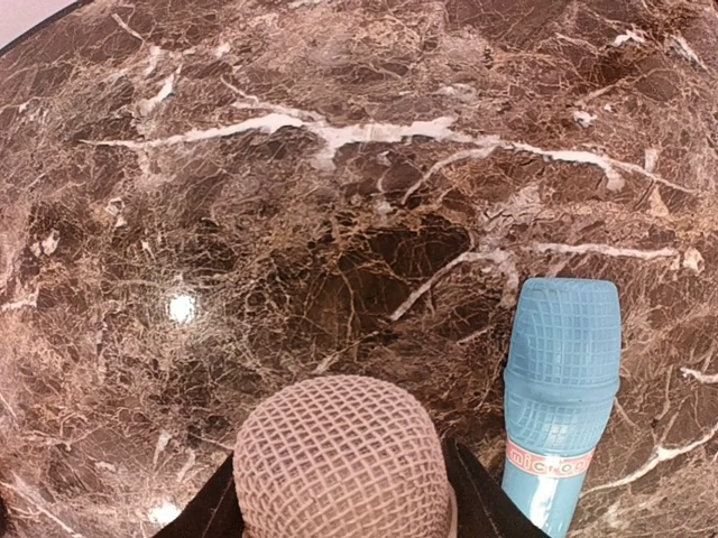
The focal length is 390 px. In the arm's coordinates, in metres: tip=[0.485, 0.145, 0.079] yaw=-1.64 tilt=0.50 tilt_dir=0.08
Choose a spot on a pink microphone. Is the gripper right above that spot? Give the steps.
Pink microphone: pixel (342, 460)
Going straight down, the gripper lands at: (350, 464)
Error right in the picture ≈ 0.002 m
Error up in the picture ≈ 0.016 m
Picture right, in the arm's axes = (cos(yaw), sin(yaw)) = (cos(-1.64), sin(-1.64)) = (-0.069, -0.998)
Picture up, in the arm's axes = (-sin(yaw), cos(yaw)) = (0.998, -0.069)
Move = error right * picture right + error up * picture up = 0.002 * (-0.069, -0.998) + 0.016 * (0.998, -0.069) = (0.016, -0.003) m
Goal = tip + move = (0.485, 0.145) + (0.016, -0.003) = (0.501, 0.142) m
Length of the move = sqrt(0.016^2 + (-0.003)^2) = 0.016 m
Lined up (within 0.02 m)? 0.016 < 0.02, so yes
